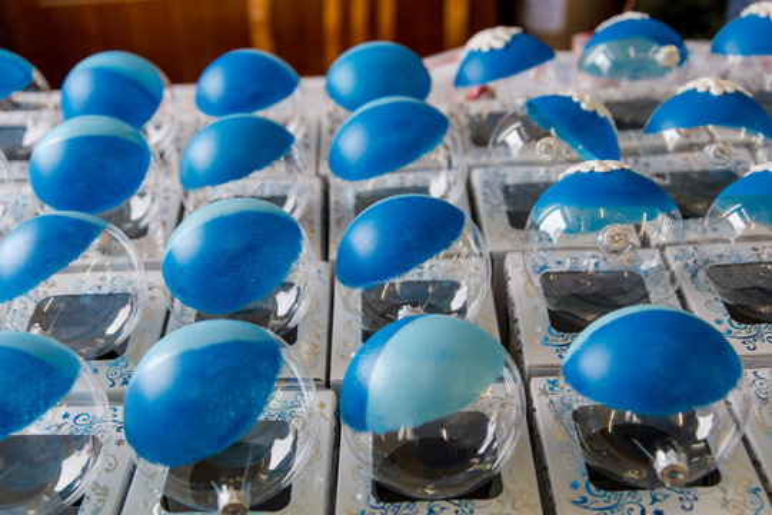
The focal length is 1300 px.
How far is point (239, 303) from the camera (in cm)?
74.3
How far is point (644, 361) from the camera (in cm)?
65.2
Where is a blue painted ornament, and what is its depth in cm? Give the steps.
Position in the image: (376, 75)
Opposite edges: (328, 79), (426, 70)
Size in pixels = sqrt((426 - 328)^2 + (79 - 70)^2) = 98 px
True size ≈ 7.2 cm
Distance from the camera = focal length * true size / size in pixels = 1300 * 7.2 / 98 = 95.5 cm
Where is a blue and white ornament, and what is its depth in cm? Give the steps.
Position in the image: (89, 165)
Opposite edges: (30, 178), (149, 150)
Size in pixels = sqrt((149 - 30)^2 + (178 - 150)^2) = 122 px
True size ≈ 7.8 cm
Distance from the camera = focal length * true size / size in pixels = 1300 * 7.8 / 122 = 83.1 cm
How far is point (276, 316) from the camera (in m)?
0.773
